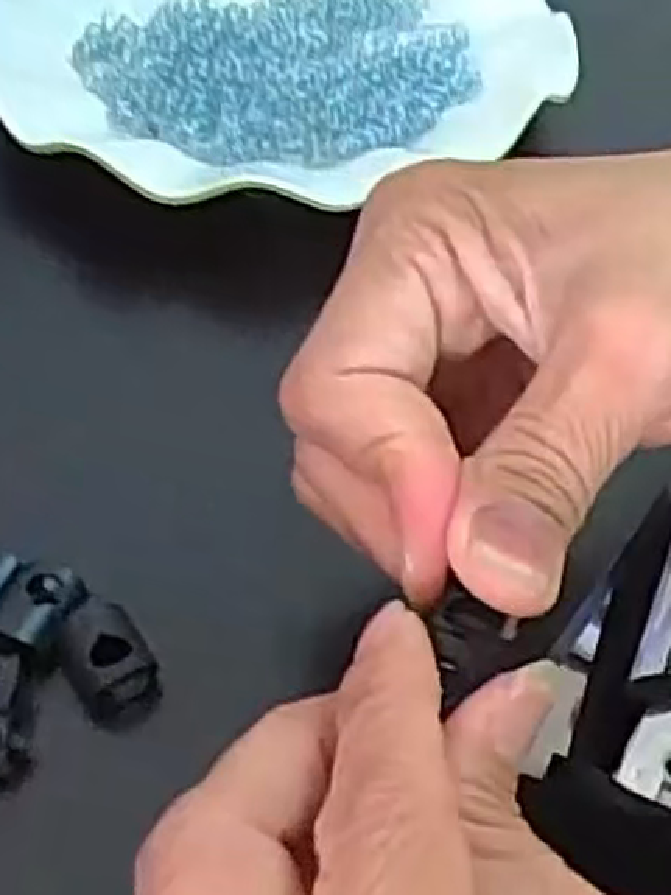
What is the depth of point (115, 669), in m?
0.249
